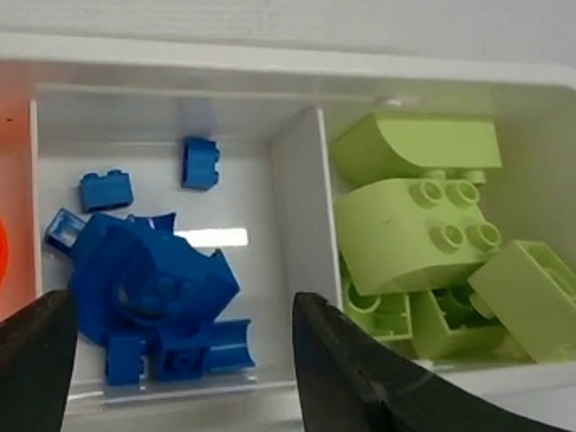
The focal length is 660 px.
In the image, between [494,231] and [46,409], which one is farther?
[494,231]

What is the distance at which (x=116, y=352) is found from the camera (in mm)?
197

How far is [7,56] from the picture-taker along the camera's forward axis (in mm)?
159

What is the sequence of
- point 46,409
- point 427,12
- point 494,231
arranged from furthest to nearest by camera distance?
point 427,12 → point 494,231 → point 46,409

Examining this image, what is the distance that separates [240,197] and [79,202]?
0.185 ft

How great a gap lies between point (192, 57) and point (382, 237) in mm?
79

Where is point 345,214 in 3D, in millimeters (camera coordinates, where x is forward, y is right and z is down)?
(213, 18, 0)

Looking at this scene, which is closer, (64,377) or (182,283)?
(64,377)

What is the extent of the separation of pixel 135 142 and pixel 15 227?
1.92 inches

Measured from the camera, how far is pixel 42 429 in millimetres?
114

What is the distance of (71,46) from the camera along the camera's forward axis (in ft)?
0.538

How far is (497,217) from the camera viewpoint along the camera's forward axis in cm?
25.5

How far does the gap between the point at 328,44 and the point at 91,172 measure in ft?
0.366

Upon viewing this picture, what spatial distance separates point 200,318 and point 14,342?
102 millimetres

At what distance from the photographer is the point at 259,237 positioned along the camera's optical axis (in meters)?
0.234

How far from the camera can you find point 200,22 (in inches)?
9.73

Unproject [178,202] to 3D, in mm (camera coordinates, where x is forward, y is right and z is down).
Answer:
(225, -38, -5)

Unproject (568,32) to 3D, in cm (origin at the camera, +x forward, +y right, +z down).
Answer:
(31.6, 12.7, -8.4)

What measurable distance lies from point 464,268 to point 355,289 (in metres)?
0.035

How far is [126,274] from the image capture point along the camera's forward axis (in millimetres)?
186

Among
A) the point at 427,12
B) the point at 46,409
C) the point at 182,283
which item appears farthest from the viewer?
the point at 427,12

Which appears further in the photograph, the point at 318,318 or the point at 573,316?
the point at 573,316

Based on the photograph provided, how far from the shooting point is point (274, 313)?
0.755 ft
